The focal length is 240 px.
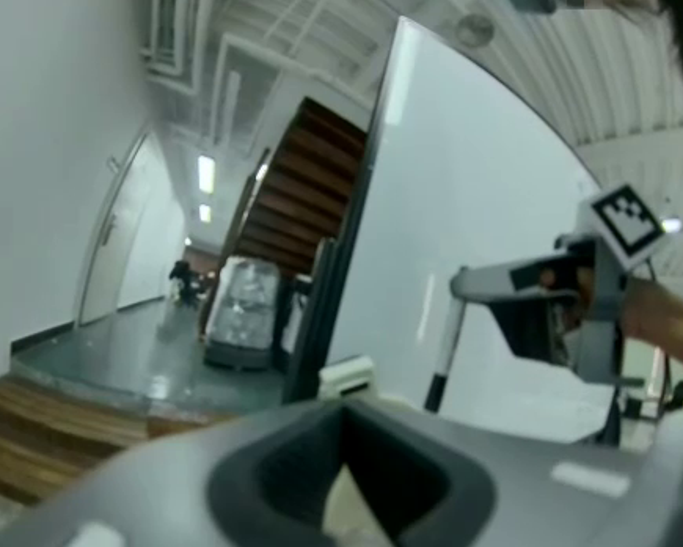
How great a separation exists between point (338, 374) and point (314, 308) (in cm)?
7.8

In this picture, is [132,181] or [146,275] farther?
[146,275]

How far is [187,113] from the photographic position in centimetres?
207.3

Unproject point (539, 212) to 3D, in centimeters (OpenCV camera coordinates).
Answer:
(42.7, -13.4, 41.9)

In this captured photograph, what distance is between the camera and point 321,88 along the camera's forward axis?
5.376 ft

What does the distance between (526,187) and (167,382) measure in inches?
83.40

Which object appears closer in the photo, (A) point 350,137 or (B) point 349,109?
(B) point 349,109

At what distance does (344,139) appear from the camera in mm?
2162

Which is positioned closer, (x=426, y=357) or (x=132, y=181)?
(x=426, y=357)

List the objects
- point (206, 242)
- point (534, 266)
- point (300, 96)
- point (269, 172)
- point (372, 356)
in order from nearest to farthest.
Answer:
point (534, 266), point (372, 356), point (300, 96), point (269, 172), point (206, 242)

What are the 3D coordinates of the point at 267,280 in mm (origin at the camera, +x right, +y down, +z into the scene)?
(-776, 72, 2427)

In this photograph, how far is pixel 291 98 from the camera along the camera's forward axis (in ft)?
5.86

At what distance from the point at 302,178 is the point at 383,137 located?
2.37m

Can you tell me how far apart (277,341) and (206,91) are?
2.62m

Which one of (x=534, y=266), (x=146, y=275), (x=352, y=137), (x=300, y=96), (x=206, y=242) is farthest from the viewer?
(x=206, y=242)

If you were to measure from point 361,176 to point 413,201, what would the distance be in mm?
83

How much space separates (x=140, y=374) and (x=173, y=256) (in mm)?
3657

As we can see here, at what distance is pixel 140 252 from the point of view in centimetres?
272.4

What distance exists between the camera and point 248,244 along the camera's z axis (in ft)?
9.67

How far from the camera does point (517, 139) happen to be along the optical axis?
0.43m

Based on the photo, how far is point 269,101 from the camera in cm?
182.5

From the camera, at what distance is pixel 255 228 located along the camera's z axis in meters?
2.86

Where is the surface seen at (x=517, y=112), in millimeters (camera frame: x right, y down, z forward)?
(440, -410, 451)
